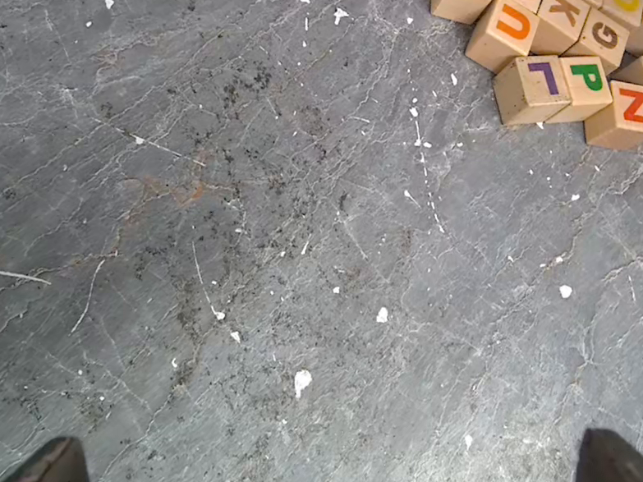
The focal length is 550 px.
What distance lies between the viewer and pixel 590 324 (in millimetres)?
323

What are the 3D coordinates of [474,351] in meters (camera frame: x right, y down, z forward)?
(0.083, 0.053, 0.305)

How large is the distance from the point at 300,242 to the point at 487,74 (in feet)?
0.528

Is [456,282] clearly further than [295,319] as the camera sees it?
Yes

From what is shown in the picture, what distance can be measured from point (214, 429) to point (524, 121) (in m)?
0.237

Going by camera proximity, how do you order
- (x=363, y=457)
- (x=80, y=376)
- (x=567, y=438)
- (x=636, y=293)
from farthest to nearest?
(x=636, y=293) > (x=567, y=438) > (x=363, y=457) > (x=80, y=376)

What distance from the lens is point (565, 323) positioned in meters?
0.320

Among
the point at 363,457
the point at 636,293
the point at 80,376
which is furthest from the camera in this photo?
the point at 636,293

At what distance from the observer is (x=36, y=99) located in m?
0.277

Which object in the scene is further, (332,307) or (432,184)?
(432,184)

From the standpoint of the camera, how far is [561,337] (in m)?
0.318

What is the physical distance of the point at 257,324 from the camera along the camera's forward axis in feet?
0.928

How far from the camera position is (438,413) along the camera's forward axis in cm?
29.5

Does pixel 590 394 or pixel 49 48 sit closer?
pixel 49 48

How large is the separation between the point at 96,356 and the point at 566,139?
29.3 cm

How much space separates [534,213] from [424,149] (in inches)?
2.97

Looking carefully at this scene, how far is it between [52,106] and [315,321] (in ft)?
0.557

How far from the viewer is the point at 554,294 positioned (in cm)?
32.2

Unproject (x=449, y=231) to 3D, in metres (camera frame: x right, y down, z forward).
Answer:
(0.073, -0.007, 0.315)

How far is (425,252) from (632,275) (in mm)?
134

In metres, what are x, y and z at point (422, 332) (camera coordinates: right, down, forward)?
(0.054, 0.043, 0.300)

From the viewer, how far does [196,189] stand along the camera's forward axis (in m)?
0.288

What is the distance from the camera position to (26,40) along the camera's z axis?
0.923ft
